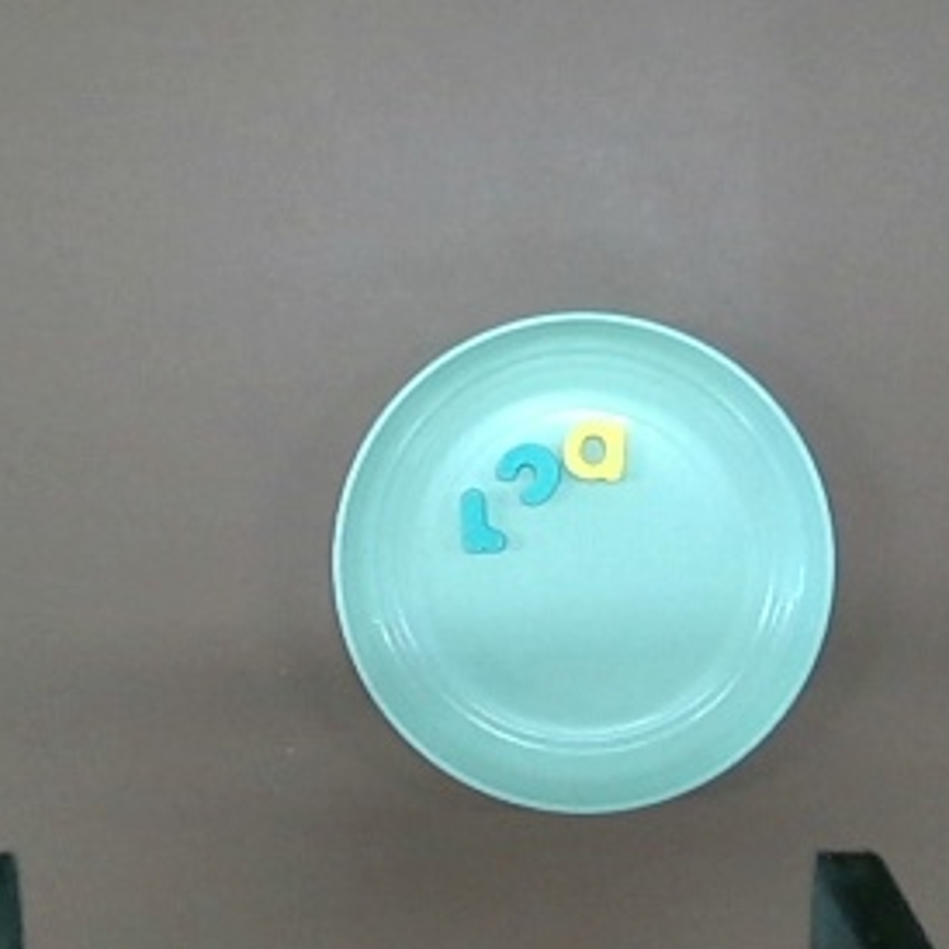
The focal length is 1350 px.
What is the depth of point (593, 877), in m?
0.55
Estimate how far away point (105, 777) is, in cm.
56.0
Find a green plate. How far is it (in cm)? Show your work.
Location: (583, 531)
Endpoints: (583, 313), (583, 812)
Apparent size = 812 - 313 = 499 px
True size ≈ 19.8 cm
Depth = focal length * true size / apparent size = 1350 * 19.8 / 499 = 53.6 cm
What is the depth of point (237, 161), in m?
0.56
